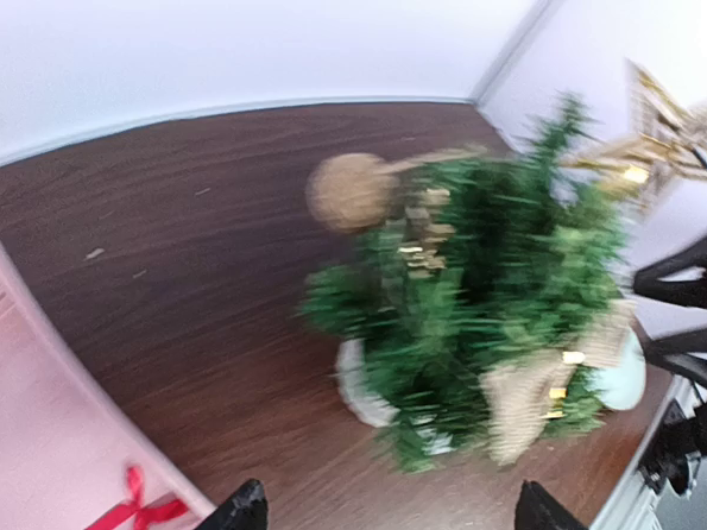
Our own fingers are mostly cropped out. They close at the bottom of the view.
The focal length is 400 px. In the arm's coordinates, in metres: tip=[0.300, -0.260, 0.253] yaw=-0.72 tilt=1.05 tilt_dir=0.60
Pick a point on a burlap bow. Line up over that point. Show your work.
Burlap bow: at (516, 389)
Spot straight below the gripper: (270, 513)
Error right in the image ≈ 0.066 m
Error up in the image ≈ 0.048 m
Image right, in the arm's axes = (cos(yaw), sin(yaw)) = (cos(-0.72), sin(-0.72)) = (0.752, -0.659)
Image up, in the arm's axes = (-sin(yaw), cos(yaw)) = (0.659, 0.752)
Move = error right * image right + error up * image up = 0.066 * (0.752, -0.659) + 0.048 * (0.659, 0.752) = (0.081, -0.007) m
New position = tip + move = (0.300, -0.260) + (0.081, -0.007) = (0.381, -0.267) m
Distance to move = sqrt(0.081^2 + (-0.007)^2) = 0.081 m
Lined up before the move (within 0.02 m)? 0.081 >= 0.02, so no
